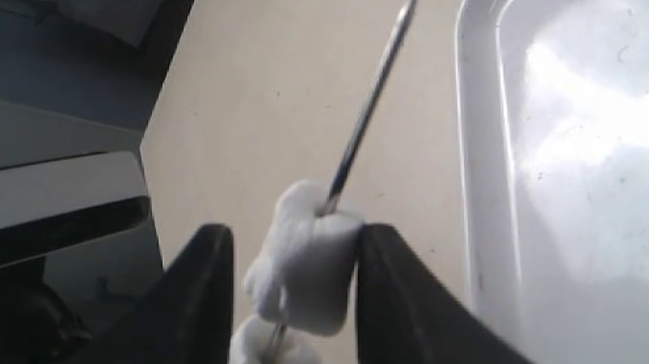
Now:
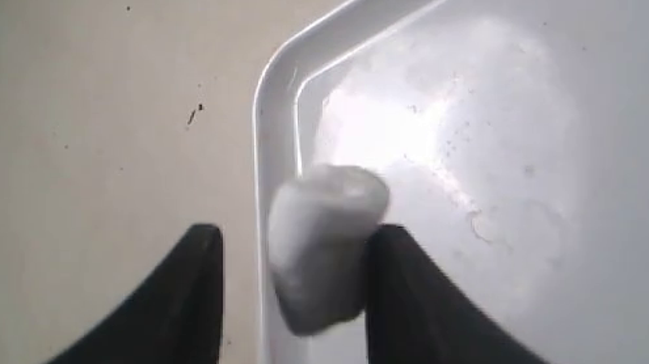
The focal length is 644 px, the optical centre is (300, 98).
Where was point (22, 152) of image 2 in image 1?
[239, 103]
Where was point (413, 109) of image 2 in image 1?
[629, 12]
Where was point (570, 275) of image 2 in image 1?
out of view
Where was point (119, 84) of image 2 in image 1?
[324, 33]
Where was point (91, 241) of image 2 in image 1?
[300, 172]
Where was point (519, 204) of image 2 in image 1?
out of view
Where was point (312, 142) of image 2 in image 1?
[516, 59]
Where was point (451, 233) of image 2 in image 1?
out of view
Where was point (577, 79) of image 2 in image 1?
out of view
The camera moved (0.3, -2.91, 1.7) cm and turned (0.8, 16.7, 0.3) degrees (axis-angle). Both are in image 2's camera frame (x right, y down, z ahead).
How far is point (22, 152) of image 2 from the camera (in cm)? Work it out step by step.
Match in image 1: (239, 103)
Lens distortion: small
Corrected for the turn = (239, 103) rotated by (-0.8, -16.7, -0.3) degrees = (38, 114)
Shift in y = 114 - 152 = -38 px
Pixels from centre = 114 - 98 = 16 px
Depth = (focal length * move down - pixels from centre * move ahead) / shift = (644 * (-2.91) - 16 * 1.7) / (-38) = (-1874.04 - 27.2) / (-38) = -1901.24 / (-38) = 50.0 cm
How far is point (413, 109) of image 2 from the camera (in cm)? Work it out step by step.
Match in image 1: (629, 12)
Lens distortion: small
Corrected for the turn = (629, 12) rotated by (-0.8, -16.7, -0.3) degrees = (417, 28)
Shift in y = 28 - 109 = -81 px
Pixels from centre = 28 - 98 = -70 px
Depth = (focal length * move down - pixels from centre * move ahead) / shift = (644 * (-2.91) - (-70) * 1.7) / (-81) = (-1874.04 - (-119)) / (-81) = -1755.04 / (-81) = 21.7 cm
